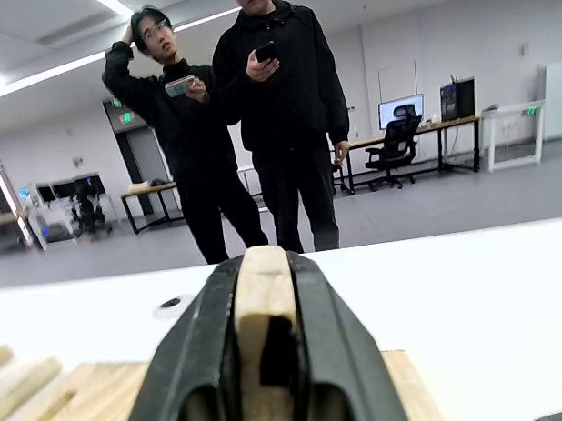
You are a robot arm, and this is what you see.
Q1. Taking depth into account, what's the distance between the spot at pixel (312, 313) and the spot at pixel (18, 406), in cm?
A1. 30.2 centimetres

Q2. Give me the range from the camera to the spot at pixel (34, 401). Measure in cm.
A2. 21.2 centimetres

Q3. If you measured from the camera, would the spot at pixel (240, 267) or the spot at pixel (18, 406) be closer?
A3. The spot at pixel (240, 267)

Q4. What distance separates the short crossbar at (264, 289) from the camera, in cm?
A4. 6.7 centimetres

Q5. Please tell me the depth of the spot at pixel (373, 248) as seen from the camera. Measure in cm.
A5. 38.0 centimetres

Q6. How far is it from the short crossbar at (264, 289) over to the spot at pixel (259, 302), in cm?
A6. 0.4 centimetres

